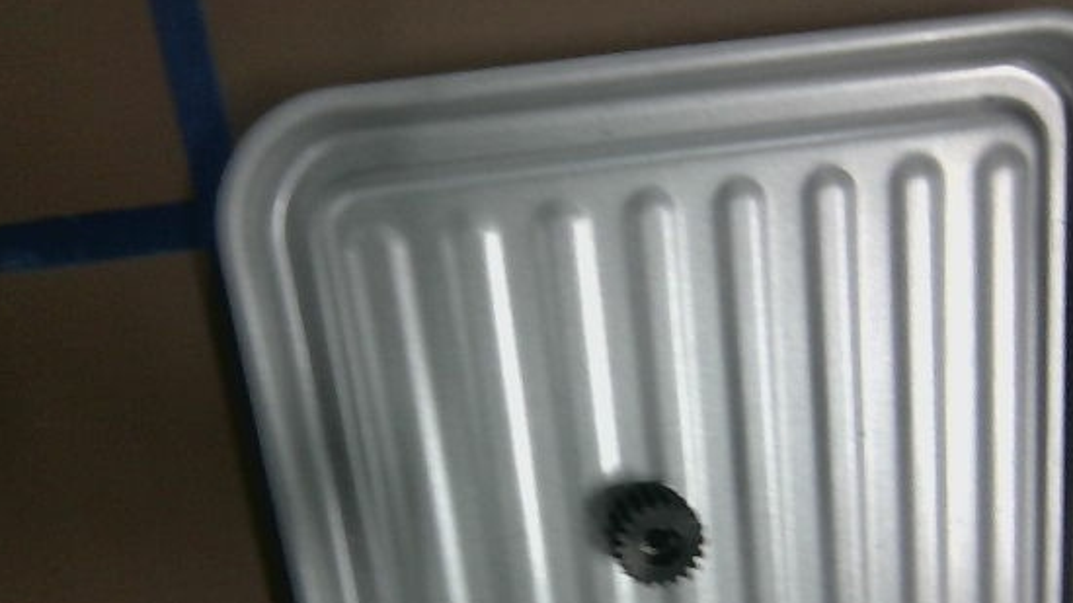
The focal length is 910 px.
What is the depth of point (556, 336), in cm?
20.4
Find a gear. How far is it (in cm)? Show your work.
Pixel: (654, 533)
Endpoints: (654, 482), (654, 582)
Size in the image = 582 − 482 = 100 px
Real size ≈ 2.3 cm
Depth = focal length × real size ÷ size in the image = 910 × 2.3 ÷ 100 = 20.9 cm
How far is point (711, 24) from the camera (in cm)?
19.4
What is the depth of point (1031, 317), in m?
0.213
